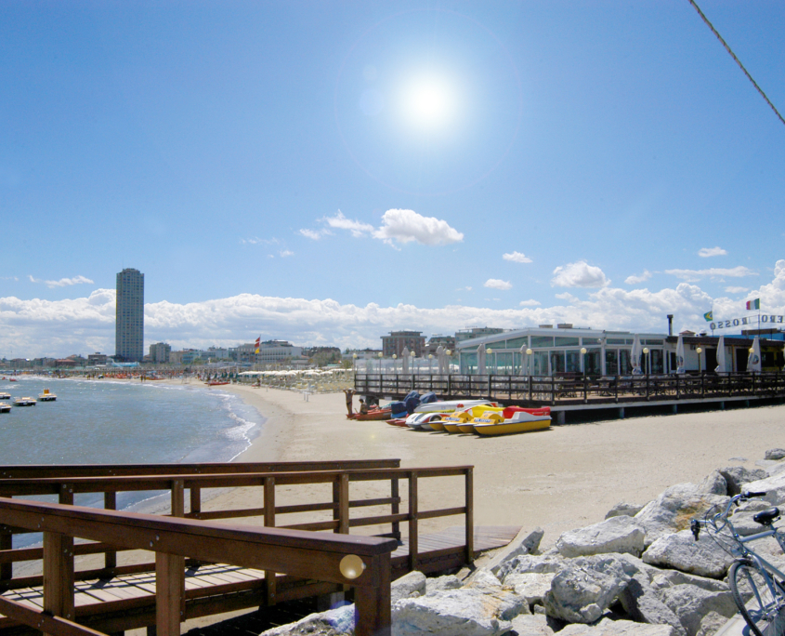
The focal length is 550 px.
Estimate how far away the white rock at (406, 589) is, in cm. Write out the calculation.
Edges: (390, 591), (426, 580)
True span ~ 30.2 cm
Span in the image = sqrt((426 - 390)**2 + (591 - 580)**2) = 38 px
Depth = focal length * true span / span in the image = 550 * 30.2 / 38 = 437.1 cm
